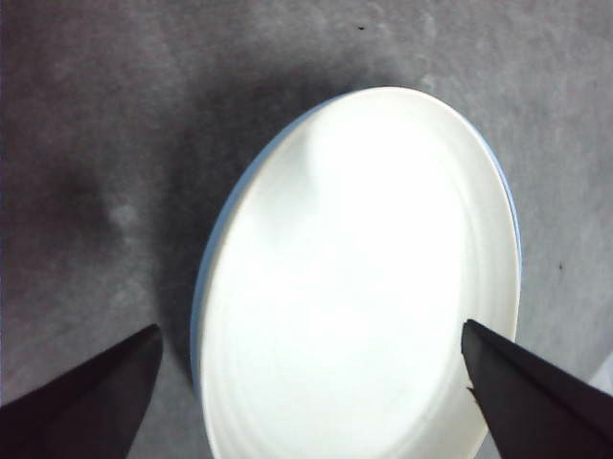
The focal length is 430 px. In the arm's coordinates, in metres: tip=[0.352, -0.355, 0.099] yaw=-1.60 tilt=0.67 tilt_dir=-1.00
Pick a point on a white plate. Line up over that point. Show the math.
White plate: pixel (365, 236)
Going straight down, the gripper lands at: (230, 303)
Offset right in the image ≈ 0.072 m
Offset up in the image ≈ 0.026 m
Image right, in the arm's axes = (cos(yaw), sin(yaw)) = (cos(-1.60), sin(-1.60)) = (-0.029, -1.000)
Image up, in the arm's axes = (-sin(yaw), cos(yaw)) = (1.000, -0.029)
Move = offset right × image right + offset up × image up = 0.072 × (-0.029, -1.000) + 0.026 × (1.000, -0.029) = (0.024, -0.073) m
Goal = tip + move = (0.352, -0.355) + (0.024, -0.073) = (0.376, -0.428) m
Length of the move = √(0.024² + (-0.073)²) = 0.077 m
Lined up before the move (within 0.02 m)? 0.077 ≥ 0.02, so no
